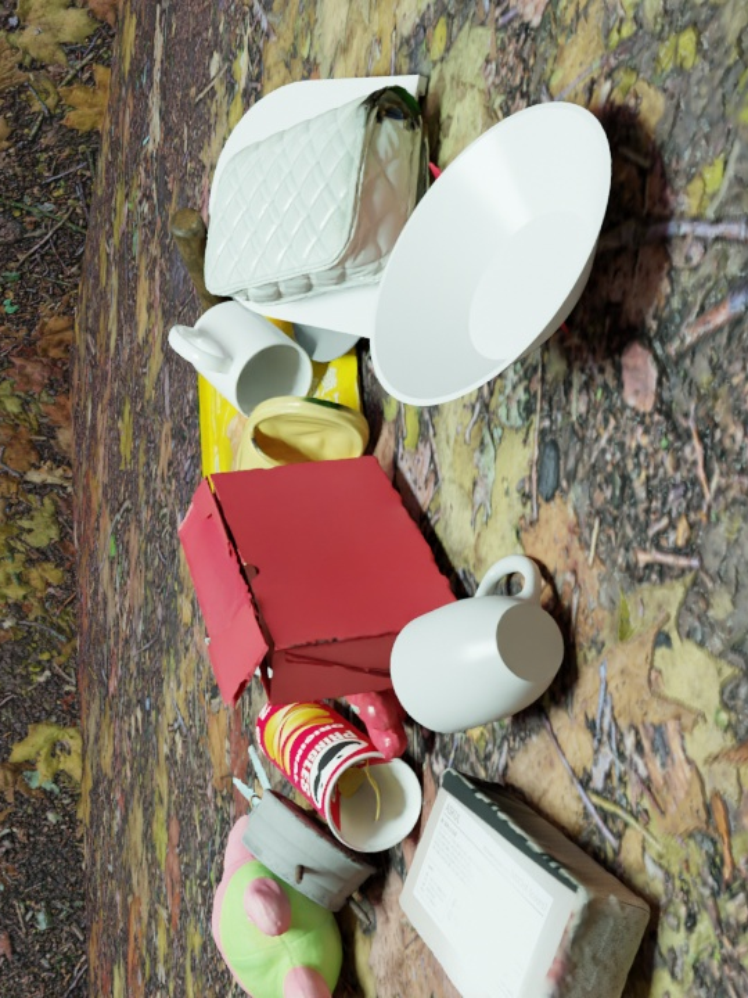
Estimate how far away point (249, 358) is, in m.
1.037
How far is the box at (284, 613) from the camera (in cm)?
91.6
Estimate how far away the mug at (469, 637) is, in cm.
71.5
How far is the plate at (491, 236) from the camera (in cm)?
67.4
